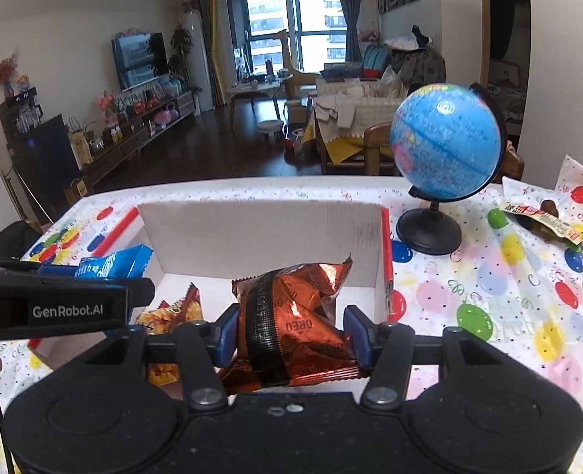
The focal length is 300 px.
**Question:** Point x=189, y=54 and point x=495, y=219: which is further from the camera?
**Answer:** point x=189, y=54

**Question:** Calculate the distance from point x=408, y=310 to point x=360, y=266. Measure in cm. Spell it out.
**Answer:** seven centimetres

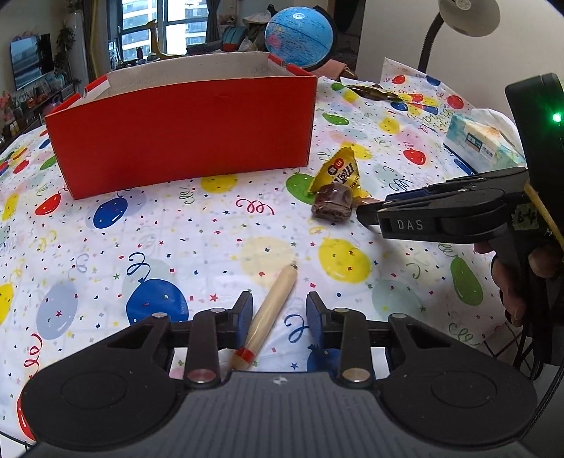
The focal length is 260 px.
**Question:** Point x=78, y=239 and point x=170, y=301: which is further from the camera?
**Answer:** point x=78, y=239

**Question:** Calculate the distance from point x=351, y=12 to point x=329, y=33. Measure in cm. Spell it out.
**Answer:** five hundred one centimetres

